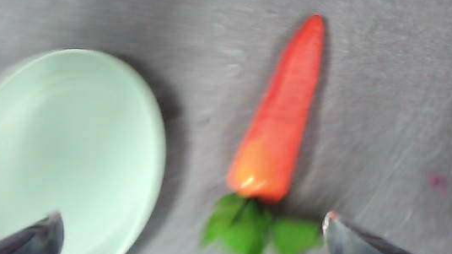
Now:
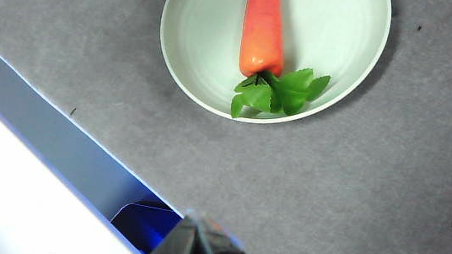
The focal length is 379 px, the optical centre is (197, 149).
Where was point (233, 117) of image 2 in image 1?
out of view
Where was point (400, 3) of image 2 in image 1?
[180, 100]
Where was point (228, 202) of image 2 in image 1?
out of view
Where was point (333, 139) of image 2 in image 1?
out of view
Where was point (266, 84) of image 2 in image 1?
hidden
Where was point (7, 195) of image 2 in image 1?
out of view
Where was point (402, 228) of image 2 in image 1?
out of view
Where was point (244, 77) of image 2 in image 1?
hidden
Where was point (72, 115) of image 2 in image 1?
out of view
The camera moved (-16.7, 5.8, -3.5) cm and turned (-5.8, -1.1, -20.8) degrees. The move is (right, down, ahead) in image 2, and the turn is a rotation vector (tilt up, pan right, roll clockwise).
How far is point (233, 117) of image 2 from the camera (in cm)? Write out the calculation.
In image 1: out of view, so can't triangulate
Depth ≈ 32.0 cm
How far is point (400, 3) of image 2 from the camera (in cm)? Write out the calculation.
In image 1: (180, 100)
Lens distortion: small
Without the rotation = (180, 100) rotated by (5.8, 1.1, 20.8) degrees = (213, 60)
Shift in x = 213 − 400 = -187 px
Pixels from centre = 213 − 197 = 16 px
Depth = (focal length × move right − pixels from centre × move ahead) / shift = (379 × (-16.7) − 16 × (-3.5)) / (-187) = (-6329.3 − (-56)) / (-187) = -6273.3 / (-187) = 33.5 cm
